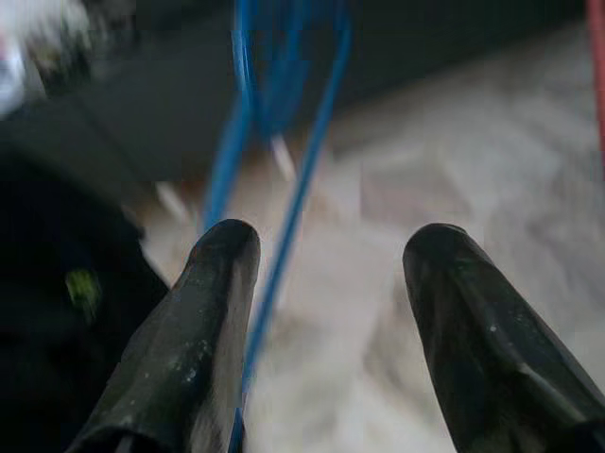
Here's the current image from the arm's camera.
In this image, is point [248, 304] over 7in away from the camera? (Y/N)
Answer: N.
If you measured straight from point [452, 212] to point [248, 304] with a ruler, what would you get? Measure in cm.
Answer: 91
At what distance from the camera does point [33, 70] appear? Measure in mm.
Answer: 829
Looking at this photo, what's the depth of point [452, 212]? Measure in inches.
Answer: 36
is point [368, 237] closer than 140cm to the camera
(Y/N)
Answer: Y.
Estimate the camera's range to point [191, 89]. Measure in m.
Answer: 0.87
